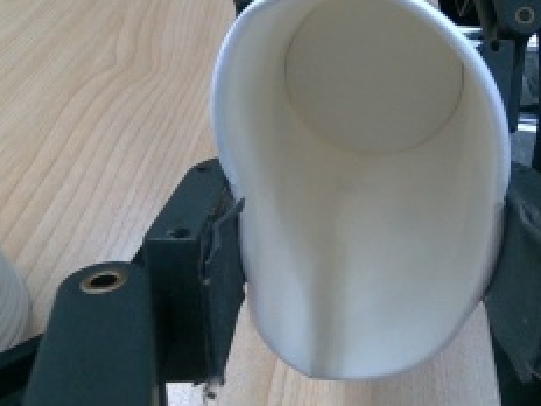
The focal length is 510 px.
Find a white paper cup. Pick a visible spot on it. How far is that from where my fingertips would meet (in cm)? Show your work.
Where the fingertips would meet: at (371, 212), depth ≈ 11.2 cm
White paper cup: at (357, 115), depth ≈ 13.6 cm
Forward = object depth − fingertip depth = 13.6 − 11.2 = 2.4 cm
Right of the fingertips ≈ -0.1 cm
Down from the fingertips ≈ -2.6 cm
Distance = √(forward² + right² + down²) = √(2.4² + (-0.1)² + (-2.6)²) = 3.5 cm
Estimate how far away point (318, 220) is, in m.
0.128
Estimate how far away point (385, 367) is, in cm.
10.3
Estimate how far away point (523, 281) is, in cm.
8.7
